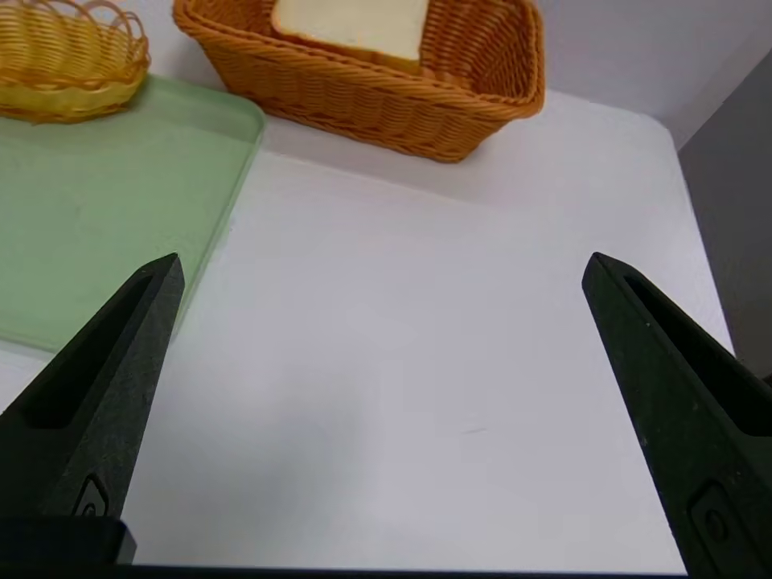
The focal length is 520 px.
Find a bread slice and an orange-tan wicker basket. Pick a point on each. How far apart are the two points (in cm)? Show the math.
Bread slice: pixel (366, 29), depth ≈ 44.5 cm
Orange-tan wicker basket: pixel (426, 115), depth ≈ 40.6 cm
Gap in the image plane ≈ 9.8 cm
Depth gap = 44.5 - 40.6 = 3.9 cm
Distance = √(gap in the image plane² + depth gap²) = √(9.8² + 3.9²) = 10.5 cm
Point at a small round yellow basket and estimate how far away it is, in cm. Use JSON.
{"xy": [44, 59], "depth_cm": 43.3}
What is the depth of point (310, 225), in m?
0.400
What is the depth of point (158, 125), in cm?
43.2
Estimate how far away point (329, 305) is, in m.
0.361
